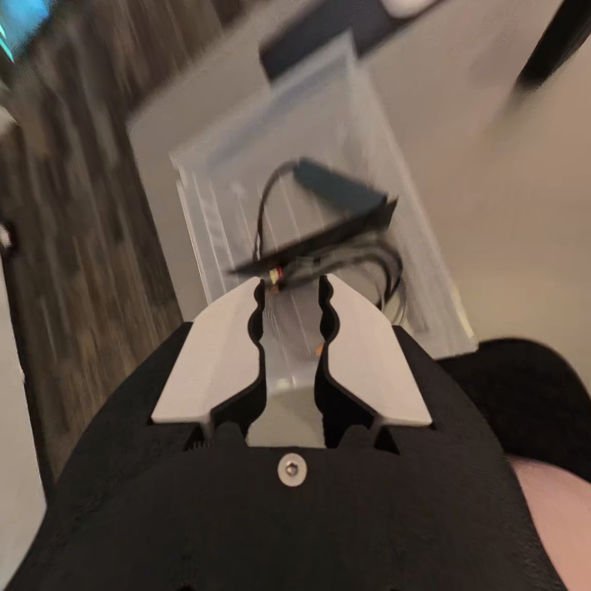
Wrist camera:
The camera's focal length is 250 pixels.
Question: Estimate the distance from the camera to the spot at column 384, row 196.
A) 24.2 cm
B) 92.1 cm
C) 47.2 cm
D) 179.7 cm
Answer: A

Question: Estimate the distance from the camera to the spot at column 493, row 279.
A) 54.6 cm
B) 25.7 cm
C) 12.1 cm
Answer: B

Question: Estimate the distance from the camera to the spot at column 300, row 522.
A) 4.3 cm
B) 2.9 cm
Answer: A

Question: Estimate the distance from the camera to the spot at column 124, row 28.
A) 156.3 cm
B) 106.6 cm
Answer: A

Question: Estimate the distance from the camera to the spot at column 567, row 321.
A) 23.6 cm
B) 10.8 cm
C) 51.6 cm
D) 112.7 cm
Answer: A

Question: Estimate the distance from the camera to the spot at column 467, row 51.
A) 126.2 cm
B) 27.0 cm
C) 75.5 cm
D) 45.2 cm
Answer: B

